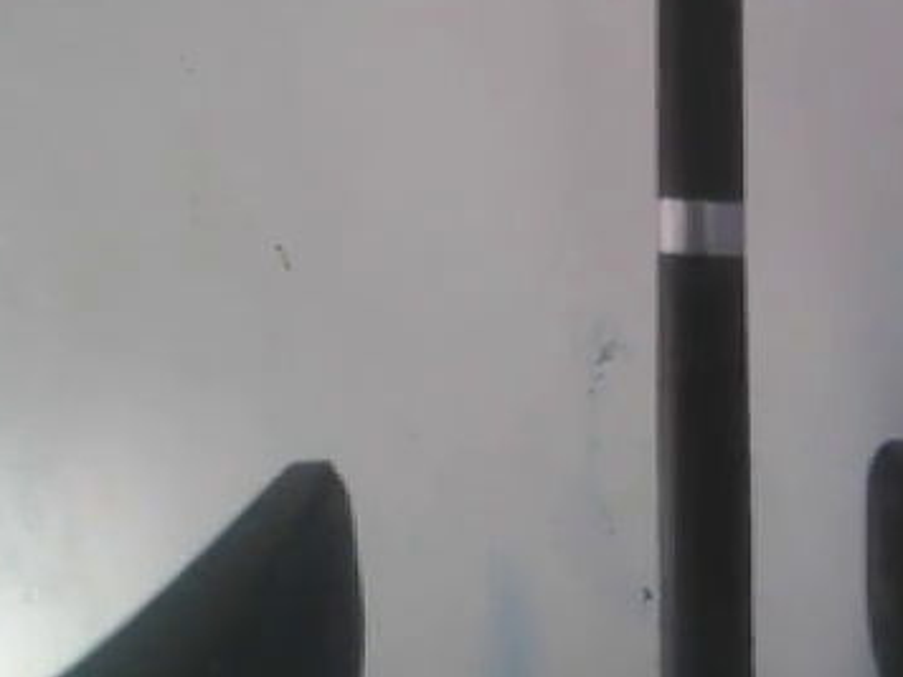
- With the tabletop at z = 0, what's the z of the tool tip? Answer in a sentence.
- I'd estimate 53 millimeters.
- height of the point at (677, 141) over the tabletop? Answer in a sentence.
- Its height is 0 millimeters.
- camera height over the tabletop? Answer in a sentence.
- The camera is at 152 millimeters.
